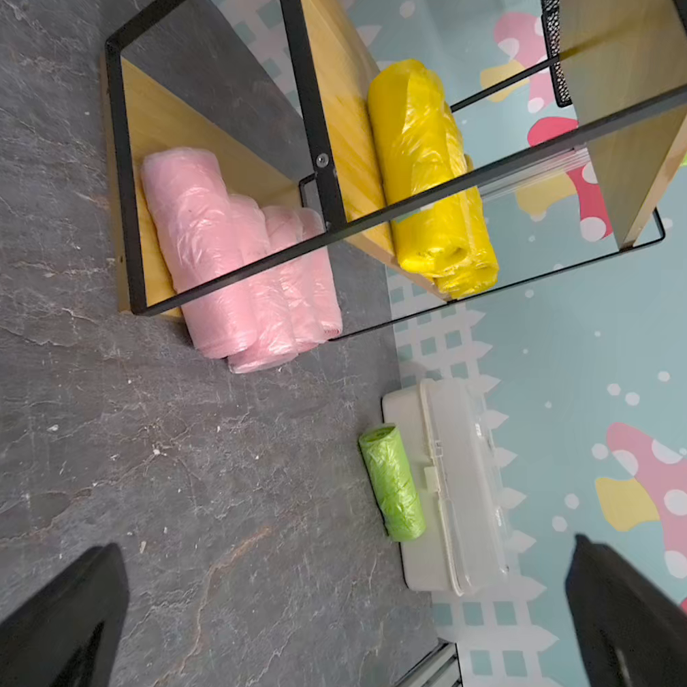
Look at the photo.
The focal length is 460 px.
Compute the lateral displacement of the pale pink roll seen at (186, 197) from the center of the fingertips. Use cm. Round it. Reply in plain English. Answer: 11 cm left, more or less.
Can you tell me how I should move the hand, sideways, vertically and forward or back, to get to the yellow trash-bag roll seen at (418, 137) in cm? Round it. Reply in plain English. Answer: 5 cm right, 5 cm up and 26 cm forward in the gripper frame.
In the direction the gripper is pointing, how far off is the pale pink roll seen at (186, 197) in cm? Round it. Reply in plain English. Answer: Estimated 27 cm.
